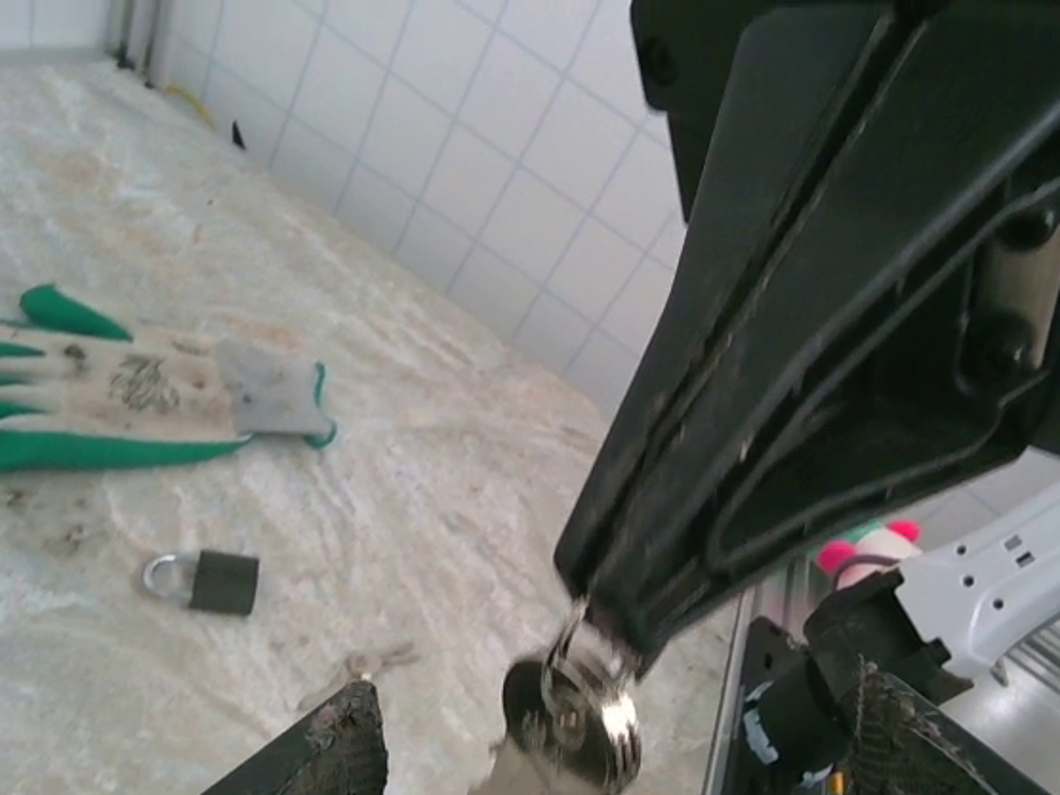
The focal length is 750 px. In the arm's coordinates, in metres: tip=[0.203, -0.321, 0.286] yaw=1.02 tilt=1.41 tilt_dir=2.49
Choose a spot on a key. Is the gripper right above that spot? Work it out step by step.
Key: pixel (553, 734)
Going straight down, the gripper lands at: (618, 718)
Error right in the image ≈ -0.010 m
Error up in the image ≈ -0.007 m
Image right, in the arm's axes = (cos(yaw), sin(yaw)) = (cos(1.02), sin(1.02)) = (0.523, 0.852)
Image up, in the arm's axes = (-sin(yaw), cos(yaw)) = (-0.852, 0.523)
Move = error right · image right + error up · image up = -0.010 · (0.523, 0.852) + (-0.007) · (-0.852, 0.523) = (0.001, -0.012) m
New position = tip + move = (0.203, -0.321) + (0.001, -0.012) = (0.204, -0.333) m
Length of the move = √(0.001² + (-0.012)²) = 0.012 m
Lined up (within 0.02 m)? 0.012 < 0.02, so yes
